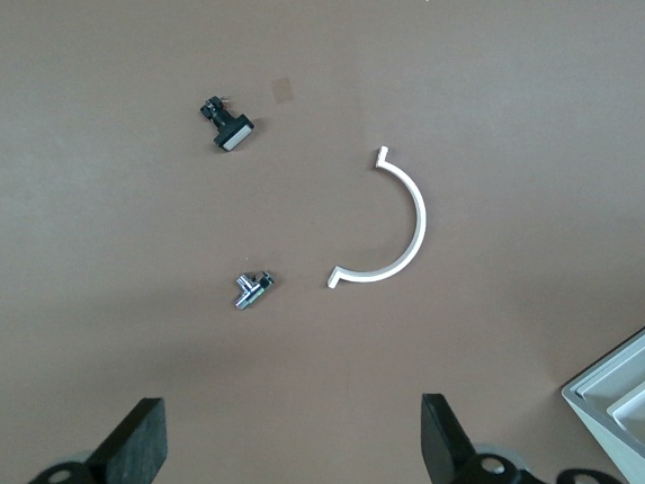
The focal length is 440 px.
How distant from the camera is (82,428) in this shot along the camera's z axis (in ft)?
2.009

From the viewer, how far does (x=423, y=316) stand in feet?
1.961

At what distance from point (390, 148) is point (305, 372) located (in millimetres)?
325

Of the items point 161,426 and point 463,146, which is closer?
point 161,426

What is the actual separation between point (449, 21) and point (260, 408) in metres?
0.574

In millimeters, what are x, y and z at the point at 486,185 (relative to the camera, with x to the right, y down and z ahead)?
(218, -75, 576)

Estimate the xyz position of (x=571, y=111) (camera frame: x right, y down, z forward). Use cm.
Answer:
(32.6, -17.0, 56.6)

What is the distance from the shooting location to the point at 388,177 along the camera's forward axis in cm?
57.4

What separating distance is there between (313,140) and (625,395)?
0.500 m

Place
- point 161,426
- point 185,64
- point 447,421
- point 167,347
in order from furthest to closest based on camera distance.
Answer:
point 167,347, point 185,64, point 161,426, point 447,421

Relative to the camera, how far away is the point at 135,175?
570 mm

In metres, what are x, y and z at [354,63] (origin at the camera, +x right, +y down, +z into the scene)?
(0.040, -0.228, 0.556)

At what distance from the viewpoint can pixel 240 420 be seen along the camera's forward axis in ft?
2.013

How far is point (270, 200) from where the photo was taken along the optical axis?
0.576 meters

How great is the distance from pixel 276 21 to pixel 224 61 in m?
0.082

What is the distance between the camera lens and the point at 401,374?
607 mm

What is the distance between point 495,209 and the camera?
0.580 m

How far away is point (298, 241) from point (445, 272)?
202mm

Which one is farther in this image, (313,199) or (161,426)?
(313,199)

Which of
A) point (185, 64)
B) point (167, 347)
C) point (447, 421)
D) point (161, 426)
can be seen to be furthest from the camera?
point (167, 347)

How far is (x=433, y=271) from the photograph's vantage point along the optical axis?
0.590 meters

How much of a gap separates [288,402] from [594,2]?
26.11 inches

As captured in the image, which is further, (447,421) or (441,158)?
(441,158)
